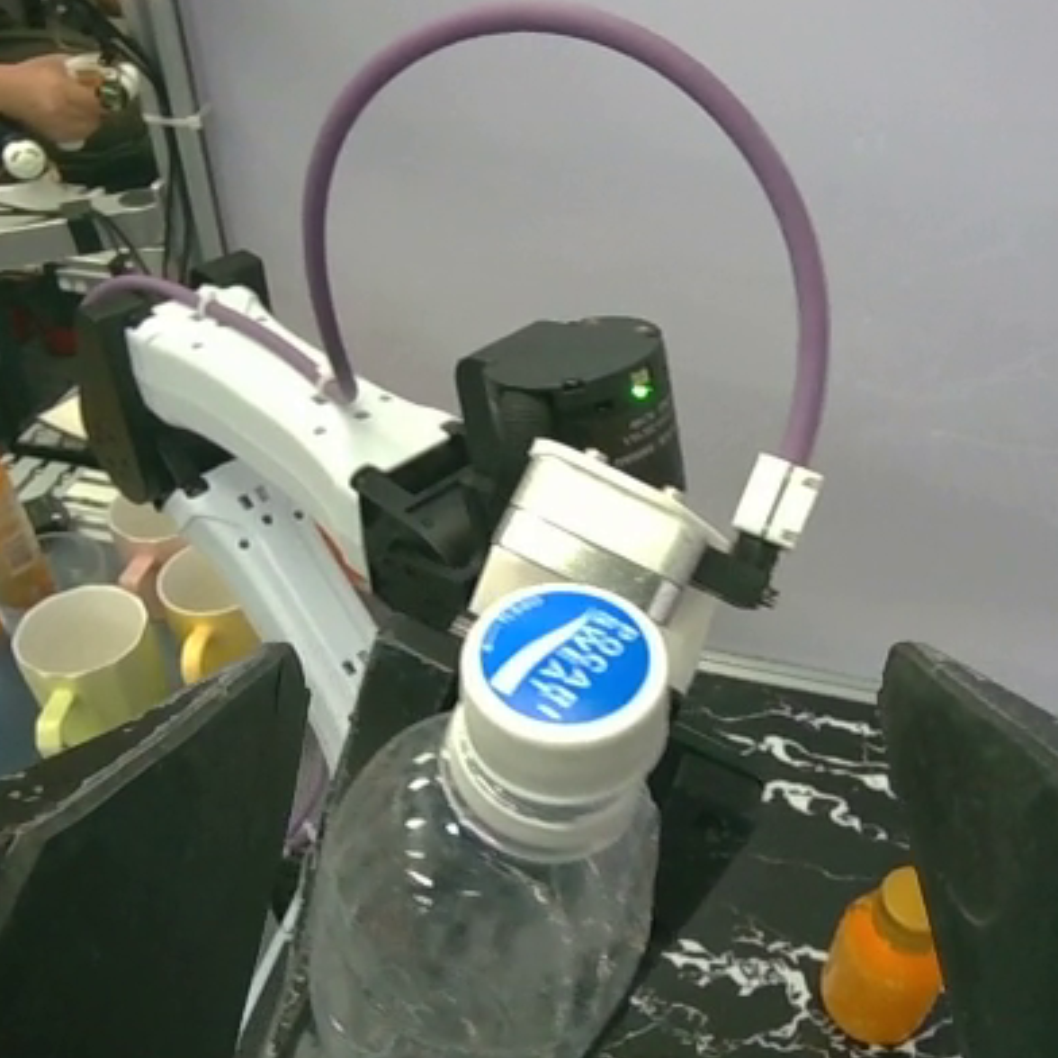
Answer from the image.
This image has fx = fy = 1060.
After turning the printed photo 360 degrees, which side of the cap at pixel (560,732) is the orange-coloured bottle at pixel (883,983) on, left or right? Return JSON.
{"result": "right"}
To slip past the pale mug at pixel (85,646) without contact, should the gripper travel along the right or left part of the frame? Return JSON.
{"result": "right"}
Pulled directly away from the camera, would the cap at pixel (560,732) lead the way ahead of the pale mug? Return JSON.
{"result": "no"}
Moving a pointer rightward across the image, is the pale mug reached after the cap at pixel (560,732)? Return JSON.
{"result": "no"}
